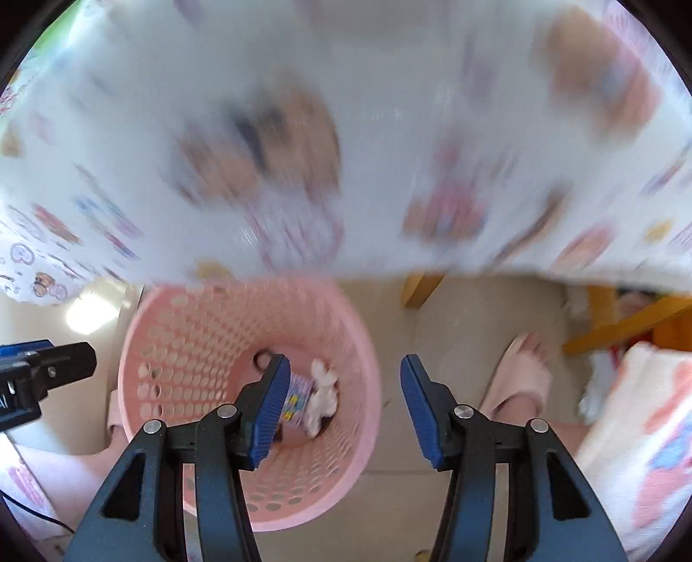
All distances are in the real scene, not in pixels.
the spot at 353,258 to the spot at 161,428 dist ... 0.09 m.
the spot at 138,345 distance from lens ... 0.20 m.
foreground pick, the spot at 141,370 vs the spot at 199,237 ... The spot at 199,237.
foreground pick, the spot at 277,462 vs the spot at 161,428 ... The spot at 161,428.
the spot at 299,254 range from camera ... 0.08 m.
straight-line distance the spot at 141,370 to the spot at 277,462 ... 0.20 m.
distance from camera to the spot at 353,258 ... 0.08 m.
